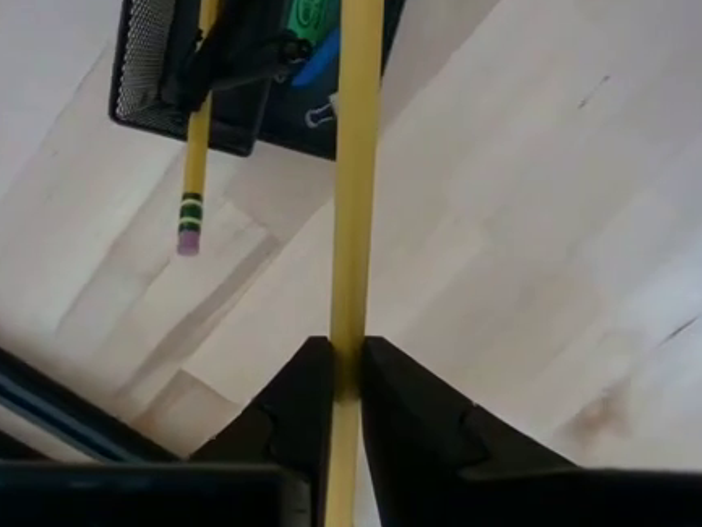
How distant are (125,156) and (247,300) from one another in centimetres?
10.9

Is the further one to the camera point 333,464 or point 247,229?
point 247,229

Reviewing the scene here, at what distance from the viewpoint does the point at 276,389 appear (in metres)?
0.077

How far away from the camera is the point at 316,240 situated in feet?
1.018

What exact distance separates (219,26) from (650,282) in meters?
0.304

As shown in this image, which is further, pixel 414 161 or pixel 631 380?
pixel 631 380

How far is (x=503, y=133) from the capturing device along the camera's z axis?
0.305 m

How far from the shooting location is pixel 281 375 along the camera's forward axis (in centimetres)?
8.2

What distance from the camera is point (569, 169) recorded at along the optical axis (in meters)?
0.317

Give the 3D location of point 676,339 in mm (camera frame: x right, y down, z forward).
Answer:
(215, 51, 369)

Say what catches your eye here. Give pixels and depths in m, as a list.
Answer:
- pencil (346, 216): 0.093 m

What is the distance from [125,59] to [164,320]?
0.176 meters

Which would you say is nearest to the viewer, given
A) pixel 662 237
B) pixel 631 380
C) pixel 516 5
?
pixel 516 5

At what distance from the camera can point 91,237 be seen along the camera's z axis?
290 mm

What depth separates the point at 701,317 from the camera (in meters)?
0.365

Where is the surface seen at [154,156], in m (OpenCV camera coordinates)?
(-0.108, -0.059, 0.280)

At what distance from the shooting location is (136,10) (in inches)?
6.97

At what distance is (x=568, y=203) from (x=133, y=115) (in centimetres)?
25.0
